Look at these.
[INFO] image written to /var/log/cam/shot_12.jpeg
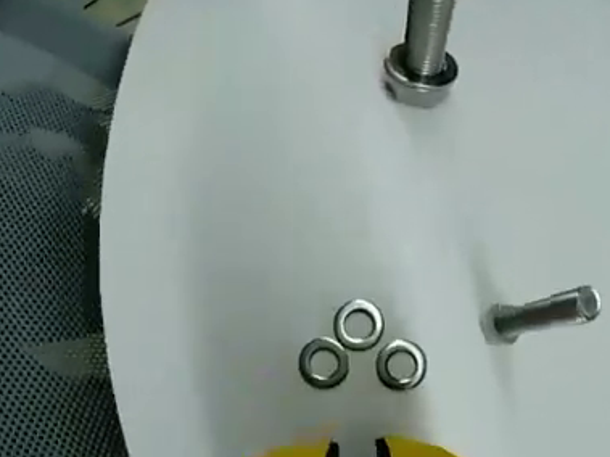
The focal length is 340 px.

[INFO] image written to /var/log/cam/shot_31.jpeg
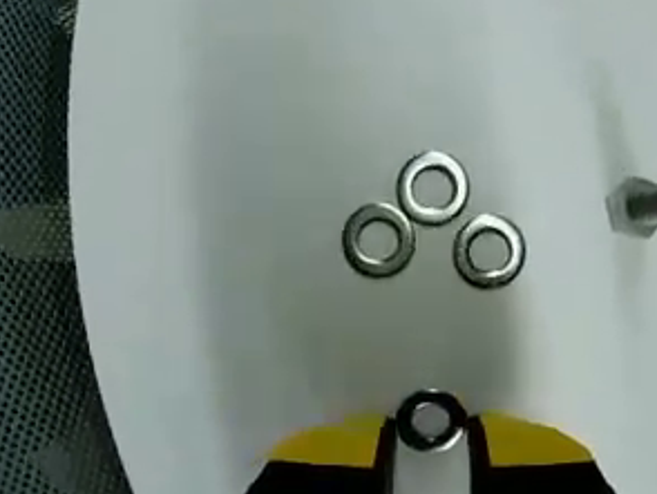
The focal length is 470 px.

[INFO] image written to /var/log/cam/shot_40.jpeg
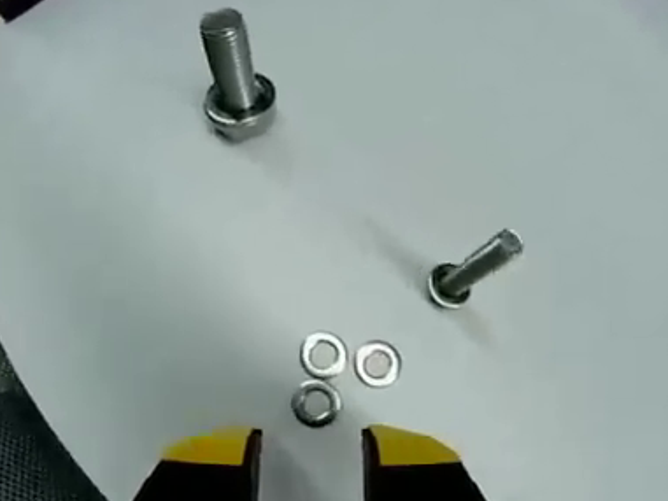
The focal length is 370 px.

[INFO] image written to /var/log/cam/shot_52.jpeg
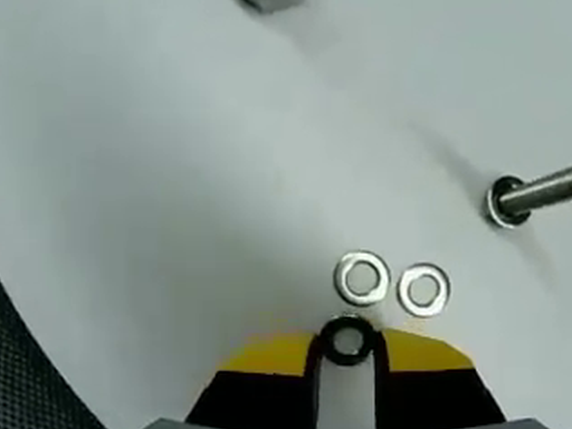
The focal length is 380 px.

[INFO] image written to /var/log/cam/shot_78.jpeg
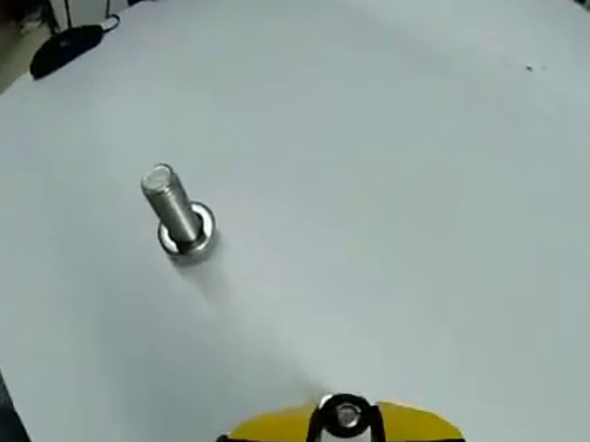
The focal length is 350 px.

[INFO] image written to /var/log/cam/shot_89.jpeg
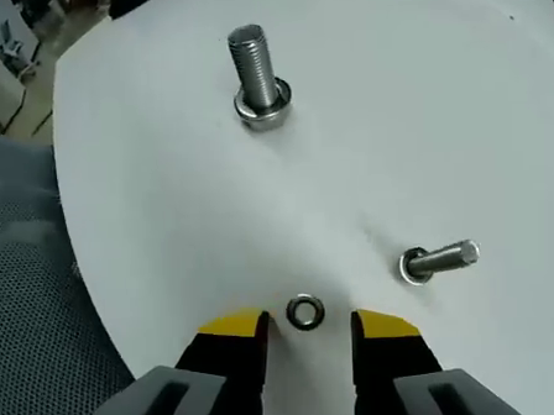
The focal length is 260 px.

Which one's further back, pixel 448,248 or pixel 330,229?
pixel 330,229

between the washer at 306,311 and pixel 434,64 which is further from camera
pixel 434,64

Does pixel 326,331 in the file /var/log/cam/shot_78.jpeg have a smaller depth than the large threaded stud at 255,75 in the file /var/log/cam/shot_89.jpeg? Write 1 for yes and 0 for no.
0

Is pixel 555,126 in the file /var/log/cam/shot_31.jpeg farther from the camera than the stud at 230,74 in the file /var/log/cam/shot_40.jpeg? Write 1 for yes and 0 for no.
0

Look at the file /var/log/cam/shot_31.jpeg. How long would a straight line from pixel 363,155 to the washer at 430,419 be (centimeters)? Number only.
7.6

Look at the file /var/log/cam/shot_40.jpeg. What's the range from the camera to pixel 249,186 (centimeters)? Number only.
17.3

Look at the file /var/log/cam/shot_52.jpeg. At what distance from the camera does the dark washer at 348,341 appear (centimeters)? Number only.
12.8

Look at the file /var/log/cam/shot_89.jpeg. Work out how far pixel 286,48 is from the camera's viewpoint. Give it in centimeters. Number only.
19.2

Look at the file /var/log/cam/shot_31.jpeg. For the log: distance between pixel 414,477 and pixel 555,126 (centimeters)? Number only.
10.9

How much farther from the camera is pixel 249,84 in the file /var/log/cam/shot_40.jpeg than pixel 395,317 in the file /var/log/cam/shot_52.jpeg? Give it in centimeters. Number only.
3.0

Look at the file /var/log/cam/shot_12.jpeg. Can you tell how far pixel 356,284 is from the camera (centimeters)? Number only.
13.3

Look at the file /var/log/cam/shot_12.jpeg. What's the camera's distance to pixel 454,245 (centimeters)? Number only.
13.3

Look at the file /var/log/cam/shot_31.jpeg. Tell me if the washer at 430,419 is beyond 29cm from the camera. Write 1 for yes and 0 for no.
0

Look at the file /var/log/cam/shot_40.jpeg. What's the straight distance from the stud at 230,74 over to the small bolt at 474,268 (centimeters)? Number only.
12.8

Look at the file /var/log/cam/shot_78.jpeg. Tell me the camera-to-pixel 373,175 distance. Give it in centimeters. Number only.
24.3

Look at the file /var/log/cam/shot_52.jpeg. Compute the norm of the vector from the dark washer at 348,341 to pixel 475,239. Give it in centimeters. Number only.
5.9

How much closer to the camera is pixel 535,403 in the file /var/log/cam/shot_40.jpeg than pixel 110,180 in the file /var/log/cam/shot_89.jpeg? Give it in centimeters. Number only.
2.7

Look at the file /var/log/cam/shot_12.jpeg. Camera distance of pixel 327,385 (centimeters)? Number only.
12.0

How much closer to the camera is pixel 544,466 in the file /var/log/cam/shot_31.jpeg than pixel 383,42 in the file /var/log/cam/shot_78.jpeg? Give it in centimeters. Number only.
26.1

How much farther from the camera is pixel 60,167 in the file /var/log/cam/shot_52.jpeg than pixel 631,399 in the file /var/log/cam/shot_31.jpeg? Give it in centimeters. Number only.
3.0

